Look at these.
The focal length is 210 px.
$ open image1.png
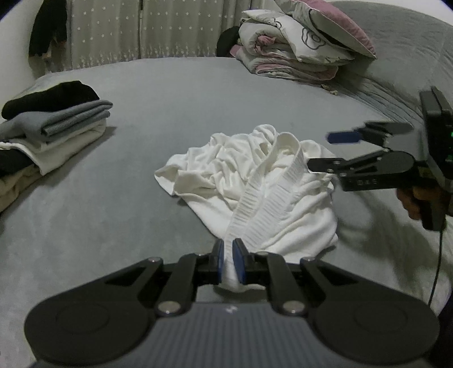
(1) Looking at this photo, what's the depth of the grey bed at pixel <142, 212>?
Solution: 9.0in
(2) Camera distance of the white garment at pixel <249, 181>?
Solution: 8.9in
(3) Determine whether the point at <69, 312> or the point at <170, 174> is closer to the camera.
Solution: The point at <69, 312>
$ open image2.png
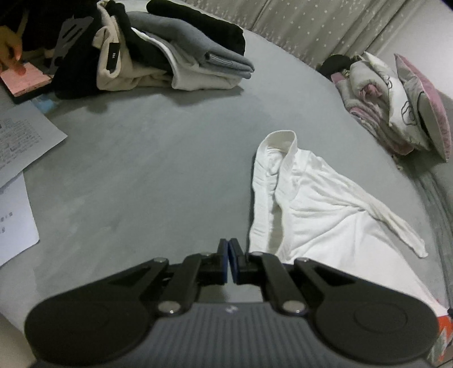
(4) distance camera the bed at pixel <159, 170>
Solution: 8.2in
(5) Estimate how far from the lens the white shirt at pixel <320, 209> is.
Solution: 11.4in
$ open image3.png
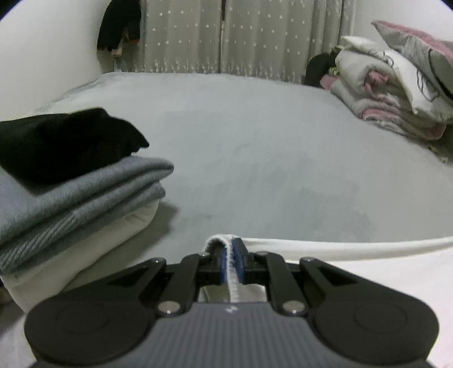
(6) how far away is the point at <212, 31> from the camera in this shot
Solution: 65.6in
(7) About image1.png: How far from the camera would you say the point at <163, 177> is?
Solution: 10.7in
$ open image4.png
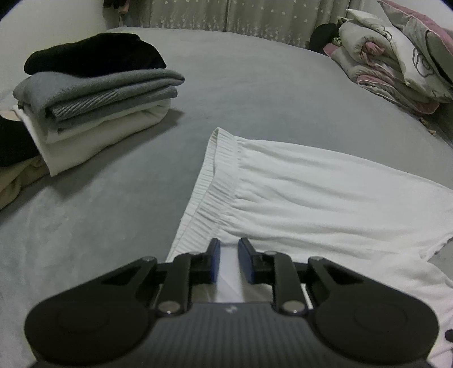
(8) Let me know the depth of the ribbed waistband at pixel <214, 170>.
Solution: 8.2in
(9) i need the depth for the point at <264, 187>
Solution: 7.9in
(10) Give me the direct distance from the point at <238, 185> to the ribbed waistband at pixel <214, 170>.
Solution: 1.2in
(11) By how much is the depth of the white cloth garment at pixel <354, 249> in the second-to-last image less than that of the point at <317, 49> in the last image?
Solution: 43.9in
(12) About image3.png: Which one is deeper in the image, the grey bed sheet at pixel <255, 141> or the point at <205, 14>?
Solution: The point at <205, 14>
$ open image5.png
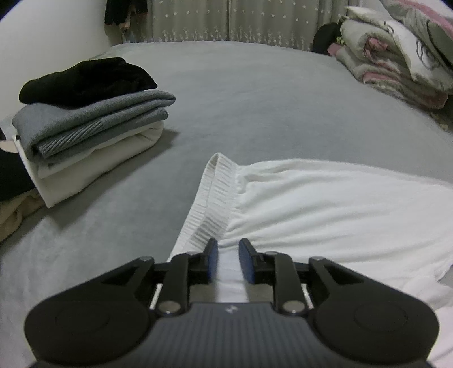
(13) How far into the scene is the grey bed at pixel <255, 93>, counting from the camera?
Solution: 15.6in
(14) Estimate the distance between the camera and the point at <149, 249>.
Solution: 6.3in
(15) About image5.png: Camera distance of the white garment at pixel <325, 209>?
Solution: 7.5in
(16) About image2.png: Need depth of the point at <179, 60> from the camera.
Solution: 10.0in
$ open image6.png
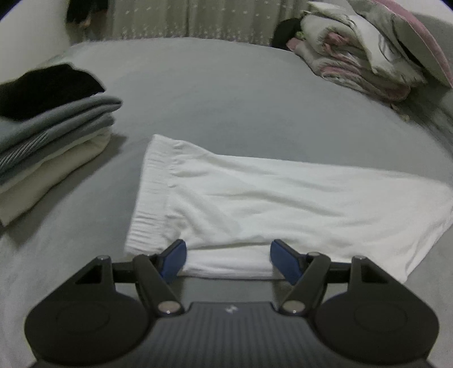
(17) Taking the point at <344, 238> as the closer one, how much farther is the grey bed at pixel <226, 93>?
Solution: 8.1in
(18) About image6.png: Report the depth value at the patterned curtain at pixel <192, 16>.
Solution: 59.9in
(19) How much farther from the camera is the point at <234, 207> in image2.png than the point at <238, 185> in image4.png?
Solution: 1.2in
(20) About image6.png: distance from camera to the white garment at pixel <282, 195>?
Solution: 8.2in
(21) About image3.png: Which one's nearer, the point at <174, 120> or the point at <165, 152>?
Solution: The point at <165, 152>
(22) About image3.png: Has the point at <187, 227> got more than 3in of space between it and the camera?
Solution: Yes
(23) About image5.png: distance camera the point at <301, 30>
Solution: 62.2in
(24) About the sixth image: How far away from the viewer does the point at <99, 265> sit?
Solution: 3.1in
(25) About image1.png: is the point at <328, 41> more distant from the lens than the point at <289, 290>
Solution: Yes
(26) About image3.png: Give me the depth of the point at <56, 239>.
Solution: 4.0in
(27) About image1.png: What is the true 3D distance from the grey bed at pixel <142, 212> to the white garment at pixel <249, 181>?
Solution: 5.0in
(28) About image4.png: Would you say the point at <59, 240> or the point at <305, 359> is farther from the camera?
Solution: The point at <59, 240>
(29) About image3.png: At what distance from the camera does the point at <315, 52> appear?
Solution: 65.8in
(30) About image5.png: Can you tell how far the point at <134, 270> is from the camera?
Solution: 3.3in
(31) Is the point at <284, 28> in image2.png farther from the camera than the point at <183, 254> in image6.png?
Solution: Yes
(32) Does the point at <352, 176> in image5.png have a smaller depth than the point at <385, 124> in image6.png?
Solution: Yes
